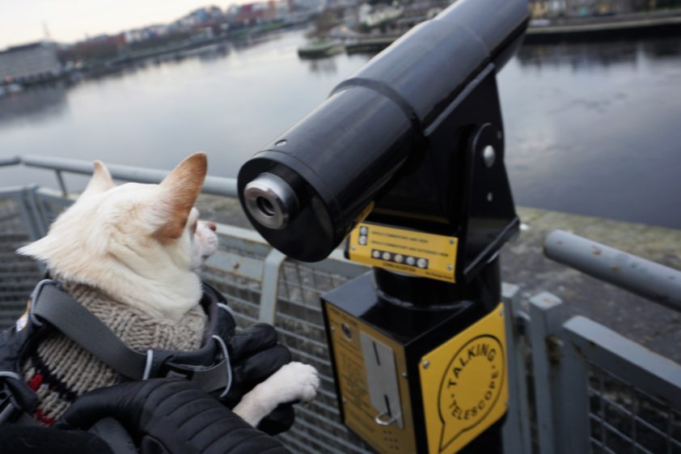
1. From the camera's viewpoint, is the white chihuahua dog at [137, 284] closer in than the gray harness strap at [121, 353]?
nope
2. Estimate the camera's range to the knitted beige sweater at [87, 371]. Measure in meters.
0.553 meters
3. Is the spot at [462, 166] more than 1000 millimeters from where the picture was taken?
nope
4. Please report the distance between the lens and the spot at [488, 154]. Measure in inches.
20.9 inches
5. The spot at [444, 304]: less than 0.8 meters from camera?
yep
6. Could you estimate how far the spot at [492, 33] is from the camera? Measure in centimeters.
56.0 centimeters
